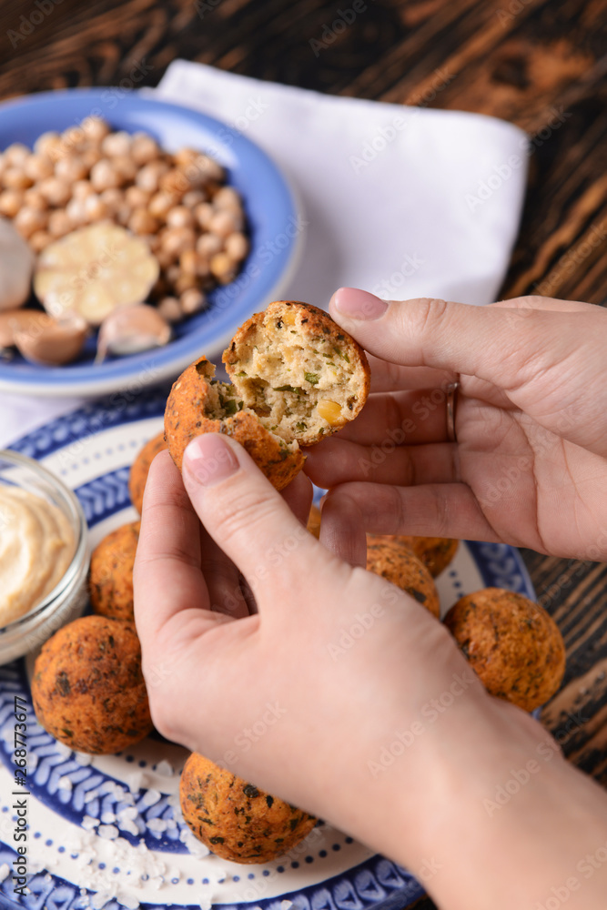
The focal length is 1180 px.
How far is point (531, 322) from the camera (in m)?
0.319
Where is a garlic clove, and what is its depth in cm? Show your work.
Location: (53, 339)
Edges: (17, 348), (87, 330)
Size in pixels = sqrt((87 - 17)^2 + (348 - 330)^2) = 72 px
Physical size: about 2.8 cm
Depth = focal length * physical size / size in pixels = 1180 * 2.8 / 72 = 45.9 cm
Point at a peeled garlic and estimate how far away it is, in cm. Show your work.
Location: (95, 272)
Edges: (34, 286), (156, 259)
Size in pixels = sqrt((156 - 34)^2 + (286 - 259)^2) = 125 px
Physical size: about 5.3 cm
Depth = focal length * physical size / size in pixels = 1180 * 5.3 / 125 = 50.0 cm
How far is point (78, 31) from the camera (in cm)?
60.5
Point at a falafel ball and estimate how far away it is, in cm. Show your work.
Location: (92, 685)
Edges: (83, 616), (101, 754)
Size in pixels = sqrt((101 - 83)^2 + (754 - 616)^2) = 139 px
Physical size: about 4.0 cm
Depth = focal length * physical size / size in pixels = 1180 * 4.0 / 139 = 34.0 cm
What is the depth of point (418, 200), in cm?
53.1
